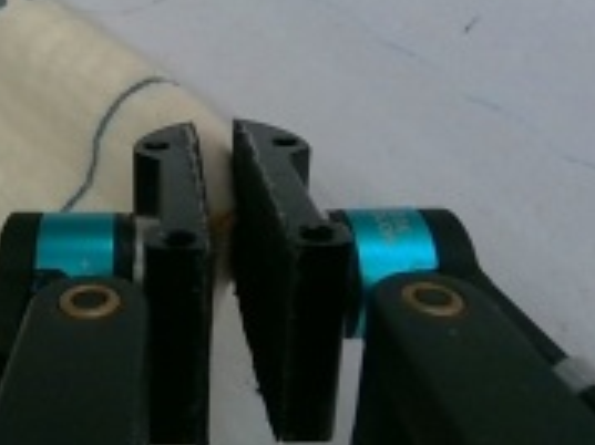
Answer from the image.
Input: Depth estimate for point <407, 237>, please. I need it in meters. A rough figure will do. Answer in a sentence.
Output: The camera's distance to point <407, 237> comes out to 0.09 m.
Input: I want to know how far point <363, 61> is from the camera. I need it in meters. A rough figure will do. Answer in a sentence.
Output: Point <363, 61> lies at roughly 0.15 m from the camera.
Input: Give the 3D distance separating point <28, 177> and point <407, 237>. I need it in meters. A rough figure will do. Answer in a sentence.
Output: The estimated distance from point <407, 237> to point <28, 177> is 0.08 m.
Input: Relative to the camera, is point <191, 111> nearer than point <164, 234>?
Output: no
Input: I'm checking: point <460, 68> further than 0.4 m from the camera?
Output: no
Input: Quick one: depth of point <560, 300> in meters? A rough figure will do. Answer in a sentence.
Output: The camera is separated from point <560, 300> by 0.13 m.
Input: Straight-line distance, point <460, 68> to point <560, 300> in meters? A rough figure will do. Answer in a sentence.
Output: Point <460, 68> and point <560, 300> sit about 0.05 m from each other.
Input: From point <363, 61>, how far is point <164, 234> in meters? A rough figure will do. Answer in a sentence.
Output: The distance separating point <363, 61> and point <164, 234> is roughly 0.08 m.
